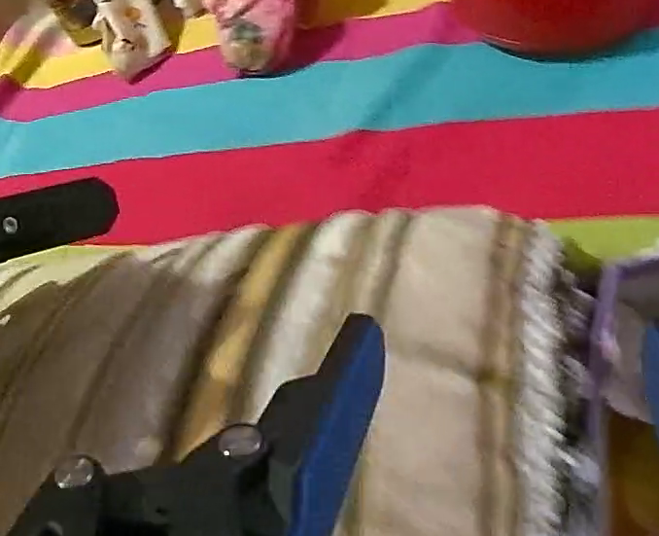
- Find the distance between the spot at column 78, row 307 and the camera. (in inches) Just the number.
= 8.4
- Is the spot at column 142, row 137 further back in the scene than the striped cloth at column 506, row 138?
= Yep
